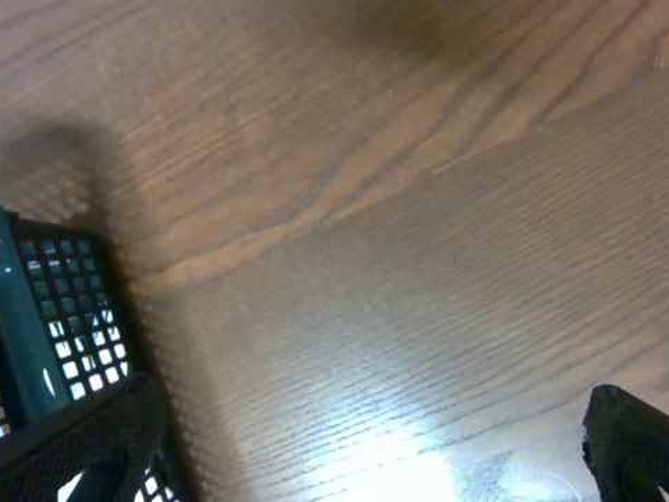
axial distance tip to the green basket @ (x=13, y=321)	0.197 m
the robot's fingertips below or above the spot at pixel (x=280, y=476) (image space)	above
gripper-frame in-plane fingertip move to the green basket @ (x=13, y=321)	0.258 m to the left and 0.109 m down
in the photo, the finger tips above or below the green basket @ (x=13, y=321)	below
